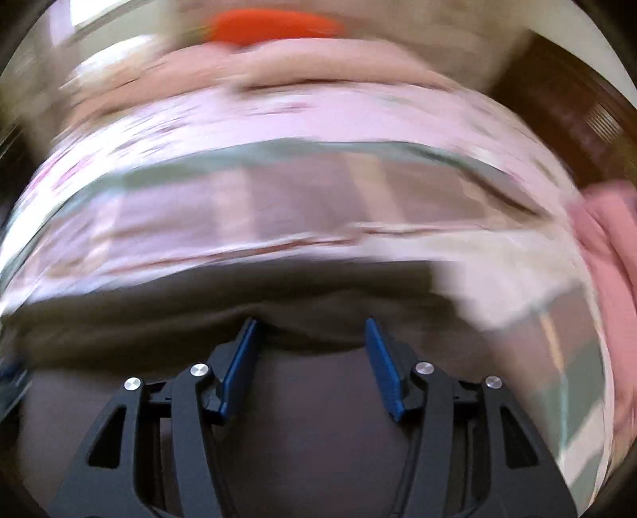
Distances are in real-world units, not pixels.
Prompt: Quick check: how far is the spot at pixel column 313, row 183 from the spot at pixel column 233, row 103?
Response: 36.2cm.

Prompt: please estimate depth for the spot at pixel column 217, row 144
Response: 36.2cm.

Prompt: Determine whether the spot at pixel column 271, row 157 or the spot at pixel column 233, row 103 is closer to the camera.
Response: The spot at pixel column 271, row 157.

Prompt: please estimate depth for the spot at pixel column 313, row 183
Response: 31.0cm.

Prompt: please estimate depth for the spot at pixel column 232, row 237
Response: 26.7cm.

Prompt: Give the 3D distance separating the spot at pixel column 232, row 237 and the spot at pixel column 271, row 157.
Response: 14.6cm.

Prompt: Work out how far the spot at pixel column 257, row 140 is from the camera's viewpoint.
Response: 36.8cm.

Prompt: Tell me if the spot at pixel column 189, row 135 is nearer to the camera than 20cm. Answer yes or no.
Response: No.

